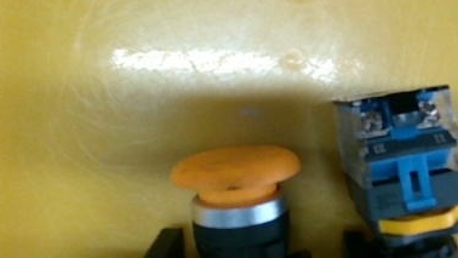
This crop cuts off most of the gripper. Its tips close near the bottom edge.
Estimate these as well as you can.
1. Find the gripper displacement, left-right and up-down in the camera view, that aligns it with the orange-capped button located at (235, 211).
left: 0.3in and up: 1.1in
